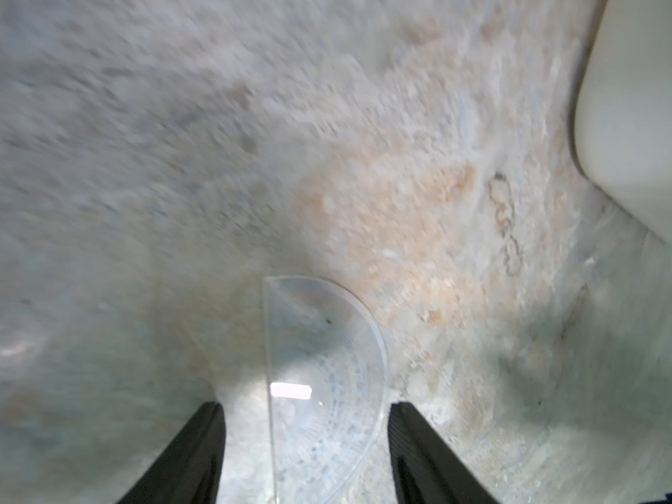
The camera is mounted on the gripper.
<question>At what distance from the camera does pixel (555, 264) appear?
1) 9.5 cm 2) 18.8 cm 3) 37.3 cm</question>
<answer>2) 18.8 cm</answer>
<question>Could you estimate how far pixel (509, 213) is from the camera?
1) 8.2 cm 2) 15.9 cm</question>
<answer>2) 15.9 cm</answer>
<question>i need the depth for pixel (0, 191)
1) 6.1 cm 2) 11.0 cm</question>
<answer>1) 6.1 cm</answer>
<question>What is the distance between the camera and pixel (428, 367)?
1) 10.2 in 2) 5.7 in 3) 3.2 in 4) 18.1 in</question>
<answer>2) 5.7 in</answer>
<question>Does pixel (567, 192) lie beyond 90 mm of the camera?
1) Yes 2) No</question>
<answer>1) Yes</answer>
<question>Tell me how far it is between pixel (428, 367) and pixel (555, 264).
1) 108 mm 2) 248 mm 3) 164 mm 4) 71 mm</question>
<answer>1) 108 mm</answer>
